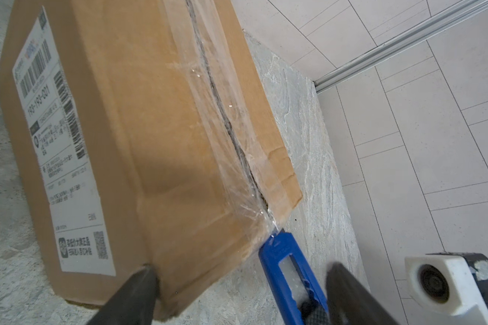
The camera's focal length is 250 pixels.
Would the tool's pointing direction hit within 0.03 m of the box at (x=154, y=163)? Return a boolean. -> false
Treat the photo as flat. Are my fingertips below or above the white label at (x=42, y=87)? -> In the photo, the fingertips are below the white label at (x=42, y=87).
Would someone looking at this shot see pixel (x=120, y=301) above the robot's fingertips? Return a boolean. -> False.
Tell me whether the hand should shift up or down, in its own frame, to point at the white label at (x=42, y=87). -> You'd move up.
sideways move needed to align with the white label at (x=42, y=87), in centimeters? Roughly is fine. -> Maybe 10 cm to the left.
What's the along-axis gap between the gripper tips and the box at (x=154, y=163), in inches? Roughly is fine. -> 1 in.
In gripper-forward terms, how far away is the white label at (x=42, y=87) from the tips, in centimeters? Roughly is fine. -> The white label at (x=42, y=87): 7 cm.
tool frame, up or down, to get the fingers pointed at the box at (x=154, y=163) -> Move up.
